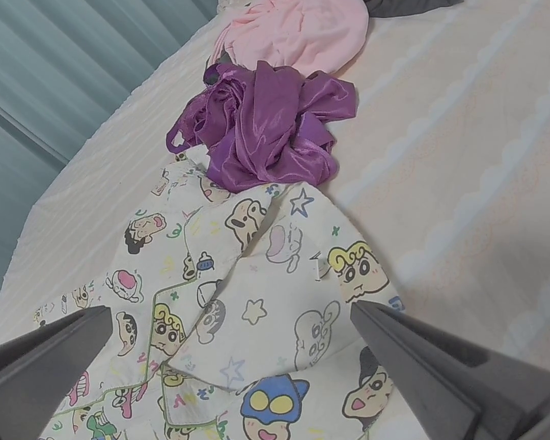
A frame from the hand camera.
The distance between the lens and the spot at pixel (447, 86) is 8.3 inches.
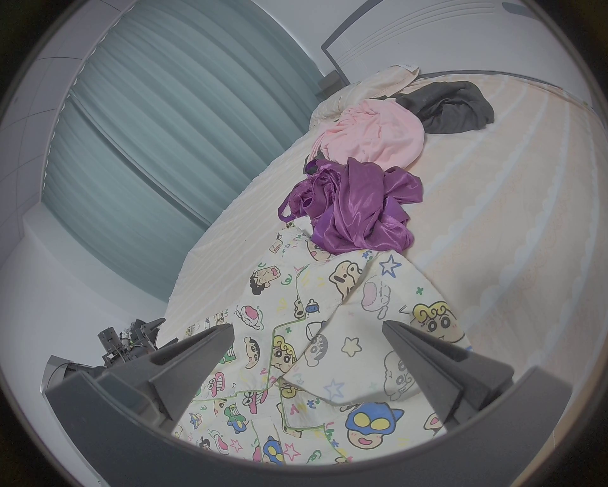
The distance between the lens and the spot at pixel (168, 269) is 65.3 inches.
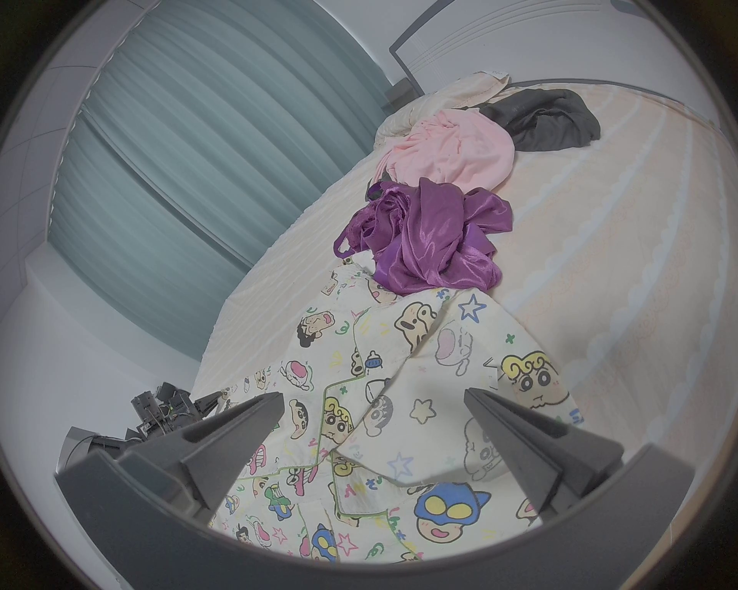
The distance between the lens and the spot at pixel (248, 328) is 22.1 inches.
